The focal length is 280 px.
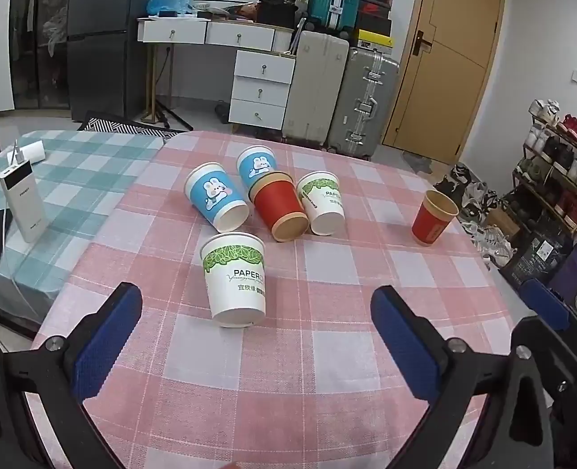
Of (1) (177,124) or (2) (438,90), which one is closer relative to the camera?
(1) (177,124)

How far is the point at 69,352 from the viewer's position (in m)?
0.06

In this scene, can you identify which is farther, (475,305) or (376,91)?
(376,91)

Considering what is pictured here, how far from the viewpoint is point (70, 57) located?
113.4cm

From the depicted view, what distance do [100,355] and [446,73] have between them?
2881mm

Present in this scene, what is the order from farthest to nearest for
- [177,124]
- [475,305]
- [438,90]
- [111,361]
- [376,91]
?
[438,90] > [177,124] > [376,91] > [475,305] > [111,361]

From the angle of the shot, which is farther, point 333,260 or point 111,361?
point 333,260

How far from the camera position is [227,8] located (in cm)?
134.1

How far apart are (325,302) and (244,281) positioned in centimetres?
12.4

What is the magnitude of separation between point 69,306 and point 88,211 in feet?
1.00

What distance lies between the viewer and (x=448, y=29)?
1659 millimetres

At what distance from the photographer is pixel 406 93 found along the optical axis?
6.855 feet

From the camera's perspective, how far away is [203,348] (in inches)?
10.05

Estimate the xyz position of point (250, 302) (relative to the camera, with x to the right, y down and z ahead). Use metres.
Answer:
(-0.035, 0.065, 0.252)

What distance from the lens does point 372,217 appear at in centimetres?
50.7

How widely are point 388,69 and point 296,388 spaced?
5.876 feet

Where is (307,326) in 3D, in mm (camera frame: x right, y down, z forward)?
(24, 106, 306)

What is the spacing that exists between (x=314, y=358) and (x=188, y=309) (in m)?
0.15

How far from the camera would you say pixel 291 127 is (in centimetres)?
171.5

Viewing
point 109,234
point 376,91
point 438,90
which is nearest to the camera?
point 109,234

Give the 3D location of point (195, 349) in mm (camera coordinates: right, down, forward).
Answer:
(-91, 119, 252)

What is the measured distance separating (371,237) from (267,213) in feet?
0.63

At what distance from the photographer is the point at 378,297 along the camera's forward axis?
0.375 feet
